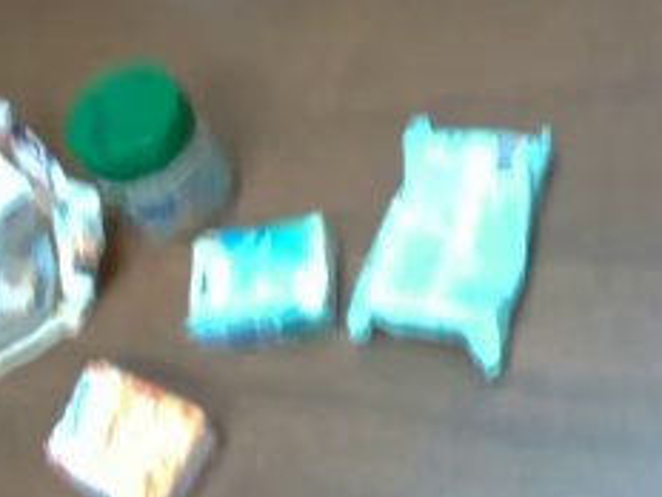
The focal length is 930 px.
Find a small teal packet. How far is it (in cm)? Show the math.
Pixel: (261, 281)
Endpoints: (261, 227), (261, 341)
Apparent size = 341 - 227 = 114 px
True size: about 5.8 cm
Distance = focal length * true size / apparent size = 930 * 5.8 / 114 = 47.3 cm
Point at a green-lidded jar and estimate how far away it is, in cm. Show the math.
Pixel: (141, 144)
Endpoints: (97, 81), (202, 221)
Apparent size = sqrt((202 - 97)^2 + (221 - 81)^2) = 175 px
True size: about 9.4 cm
Distance = focal length * true size / apparent size = 930 * 9.4 / 175 = 50.0 cm
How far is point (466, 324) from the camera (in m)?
0.421
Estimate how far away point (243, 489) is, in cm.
43.8
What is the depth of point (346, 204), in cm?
50.6
